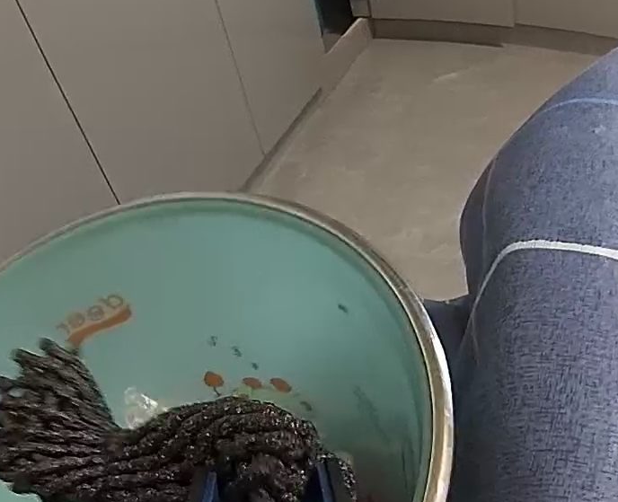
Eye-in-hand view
**Question:** how far between pixel x=535, y=124 and pixel x=114, y=339
I need it in millimeters. No need to be exact. Digits only.
**Answer:** 220

**Question:** Does pixel x=456, y=423 sit beyond the 90 mm mark from the camera? Reply YES or NO.
**Answer:** YES

**Question:** What's the 3D distance pixel x=466, y=85 to pixel x=72, y=189, in millimeters? No need to be exact. Digits only.
**Answer:** 1118

**Question:** How far off is pixel x=500, y=97 from whoever took this picture, in millimeters? No need to be exact. Digits only.
**Answer:** 1382

**Question:** Please give distance of pixel x=456, y=423 from pixel x=332, y=104. I need it in millimeters. No need to be exact. Digits only.
**Answer:** 1388

**Question:** Depth ordering question: pixel x=72, y=189 in front of pixel x=535, y=124 relative to the camera? Reply YES or NO.
**Answer:** NO

**Question:** Please compare pixel x=466, y=85 and pixel x=114, y=339 and say which is nearer to the camera.
**Answer:** pixel x=114, y=339

**Question:** Please tell me the depth of pixel x=332, y=104 as seen from the camera. I need it in millimeters. No need to be exact. Digits only.
**Answer:** 1457

